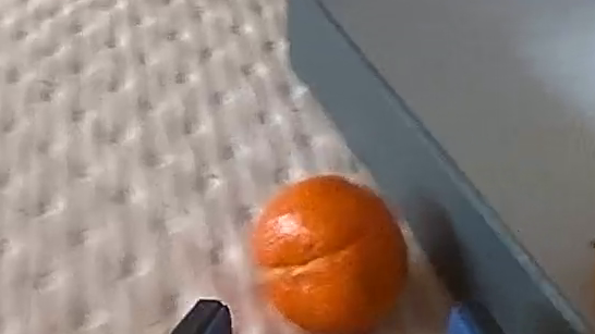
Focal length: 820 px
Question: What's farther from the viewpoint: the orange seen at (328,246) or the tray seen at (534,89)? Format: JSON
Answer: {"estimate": "tray"}

